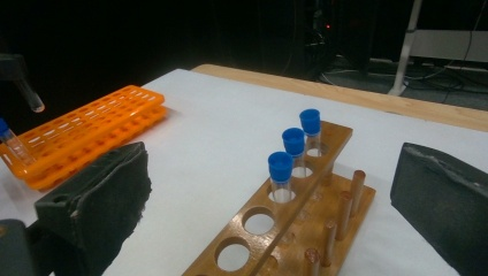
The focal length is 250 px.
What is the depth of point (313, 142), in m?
0.211
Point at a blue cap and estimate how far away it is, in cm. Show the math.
Position in the image: (294, 135)
Opposite edges: (283, 142), (304, 142)
Apparent size = 304 − 283 = 21 px
Actual size ≈ 1.5 cm
Distance from the camera = focal length × actual size / apparent size = 250 × 1.5 / 21 = 17.9 cm
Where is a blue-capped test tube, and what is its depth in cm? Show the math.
Position in the image: (280, 159)
Opposite edges: (271, 177), (290, 177)
Apparent size = 290 − 271 = 19 px
Actual size ≈ 1.3 cm
Distance from the camera = focal length × actual size / apparent size = 250 × 1.3 / 19 = 17.1 cm
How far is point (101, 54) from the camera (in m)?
1.031
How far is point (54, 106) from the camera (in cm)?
92.4
